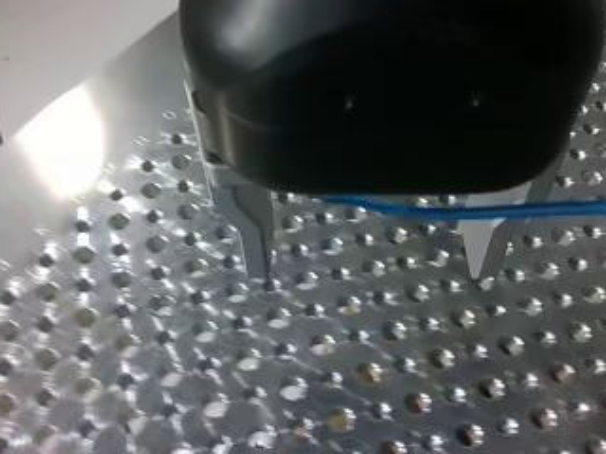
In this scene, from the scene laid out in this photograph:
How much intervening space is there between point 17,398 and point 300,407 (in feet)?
0.327

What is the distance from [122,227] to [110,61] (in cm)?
10.5

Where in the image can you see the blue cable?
(601,209)

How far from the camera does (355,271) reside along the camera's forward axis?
23.6 cm

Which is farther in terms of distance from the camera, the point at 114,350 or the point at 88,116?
the point at 88,116

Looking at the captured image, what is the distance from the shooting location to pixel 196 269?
0.236 m

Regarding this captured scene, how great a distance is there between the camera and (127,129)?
0.278m

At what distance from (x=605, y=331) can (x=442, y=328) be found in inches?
2.53

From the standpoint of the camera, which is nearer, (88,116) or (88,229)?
(88,229)

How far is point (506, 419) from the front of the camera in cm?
20.2

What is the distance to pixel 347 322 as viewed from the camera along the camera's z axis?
22.3 cm

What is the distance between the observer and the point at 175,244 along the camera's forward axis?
242 millimetres

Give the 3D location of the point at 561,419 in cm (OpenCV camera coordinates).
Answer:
(9.3, 6.9, 20.2)

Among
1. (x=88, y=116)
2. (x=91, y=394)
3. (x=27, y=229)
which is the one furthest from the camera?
(x=88, y=116)

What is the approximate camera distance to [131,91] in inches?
11.49

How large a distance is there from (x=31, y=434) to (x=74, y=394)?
0.018 meters

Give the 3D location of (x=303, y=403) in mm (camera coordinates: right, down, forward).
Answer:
(0, 64, 206)

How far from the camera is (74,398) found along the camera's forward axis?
8.13 inches
